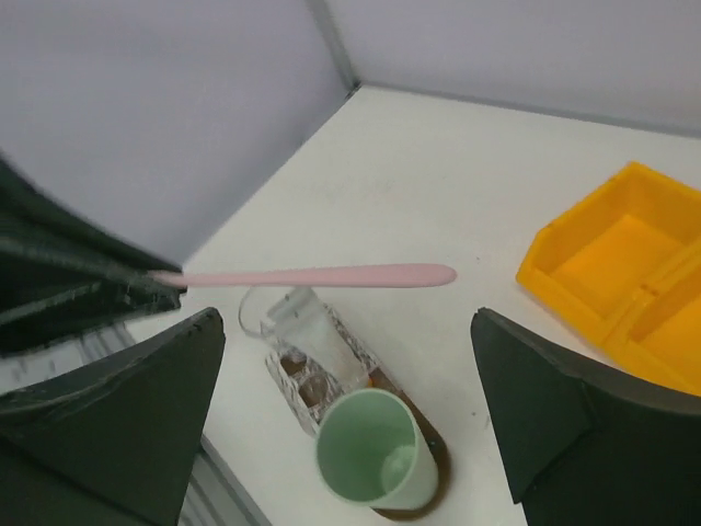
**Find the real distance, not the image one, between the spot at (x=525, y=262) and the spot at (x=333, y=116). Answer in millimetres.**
Just about 586 millimetres.

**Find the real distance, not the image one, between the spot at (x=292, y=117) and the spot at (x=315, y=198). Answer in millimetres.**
Just about 283 millimetres.

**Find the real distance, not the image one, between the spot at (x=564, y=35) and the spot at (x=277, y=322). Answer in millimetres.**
Just about 566 millimetres.

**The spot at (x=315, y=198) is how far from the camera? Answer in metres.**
Its depth is about 0.778 metres.

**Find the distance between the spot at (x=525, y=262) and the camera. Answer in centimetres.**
48.9 centimetres or so.

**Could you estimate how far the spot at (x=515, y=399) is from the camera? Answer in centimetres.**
Looks like 11.0 centimetres.

